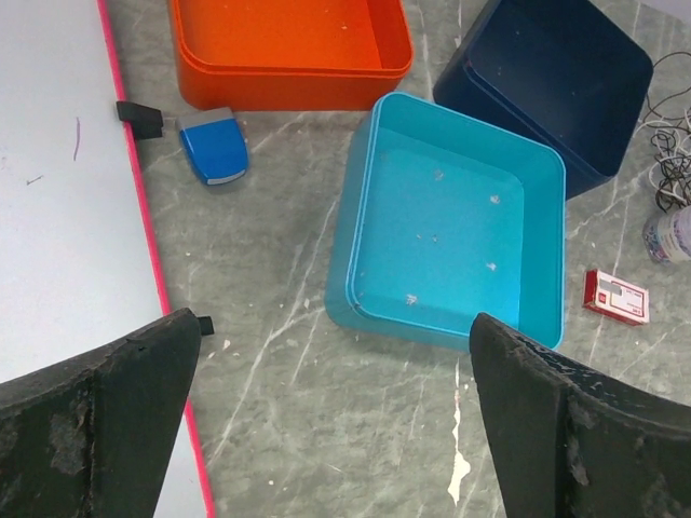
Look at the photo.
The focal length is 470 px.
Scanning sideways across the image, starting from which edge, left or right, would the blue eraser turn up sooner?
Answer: Left.
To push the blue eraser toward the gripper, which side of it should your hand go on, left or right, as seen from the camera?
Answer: Left.
